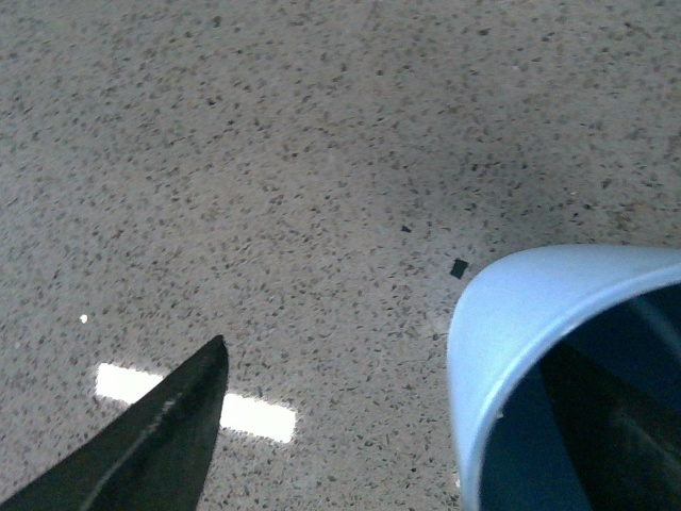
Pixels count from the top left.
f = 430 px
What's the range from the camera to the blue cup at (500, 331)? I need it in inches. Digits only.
3.2

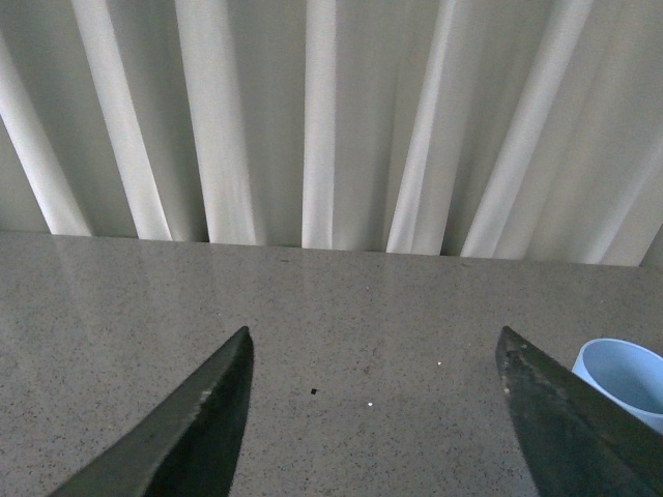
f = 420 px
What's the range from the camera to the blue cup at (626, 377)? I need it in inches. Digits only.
14.1

